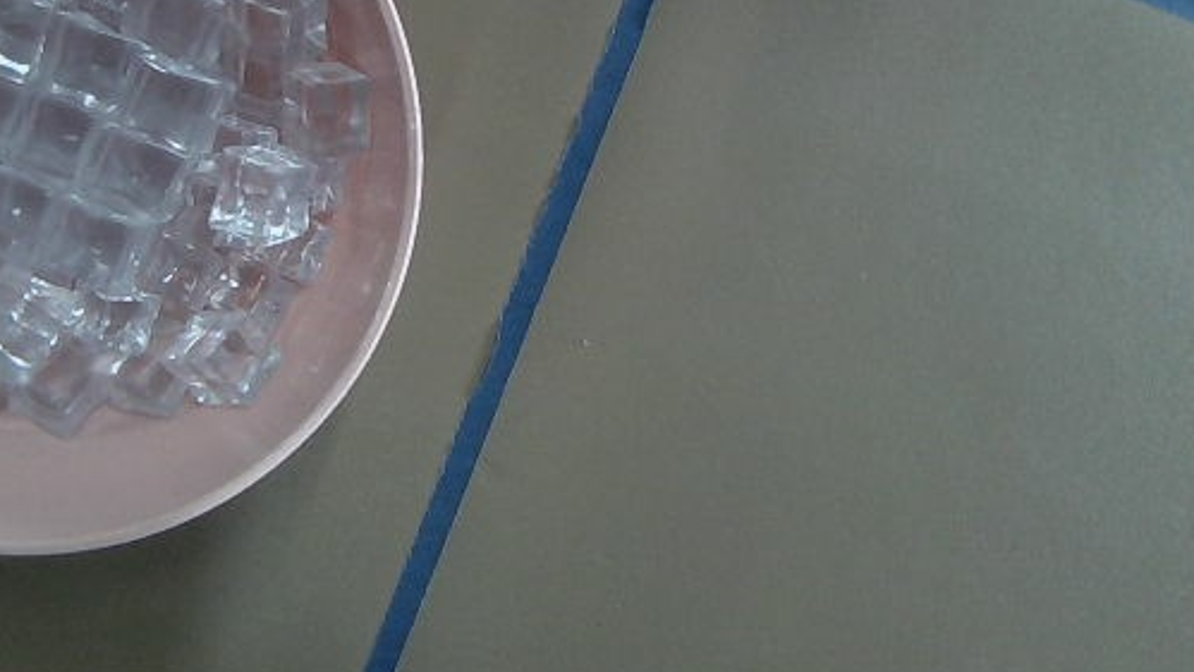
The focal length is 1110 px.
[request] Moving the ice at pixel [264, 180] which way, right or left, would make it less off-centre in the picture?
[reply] right
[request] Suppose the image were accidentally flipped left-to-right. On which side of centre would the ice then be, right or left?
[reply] right
